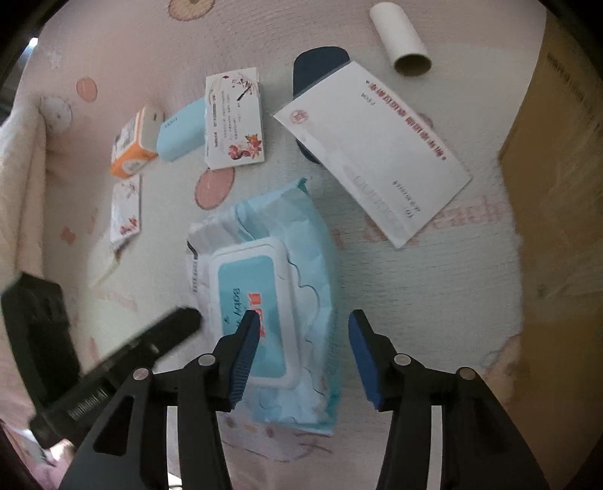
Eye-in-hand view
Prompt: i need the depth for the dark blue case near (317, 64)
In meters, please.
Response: 0.170 meters

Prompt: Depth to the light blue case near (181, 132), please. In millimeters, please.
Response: 230 millimeters

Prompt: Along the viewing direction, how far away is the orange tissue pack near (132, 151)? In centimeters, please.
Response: 25.1 centimeters

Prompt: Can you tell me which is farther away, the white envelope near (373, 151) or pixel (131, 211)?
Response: Pixel (131, 211)

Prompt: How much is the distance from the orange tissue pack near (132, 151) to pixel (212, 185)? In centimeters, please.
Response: 17.9 centimeters

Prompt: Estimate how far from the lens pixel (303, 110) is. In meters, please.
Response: 0.154 meters

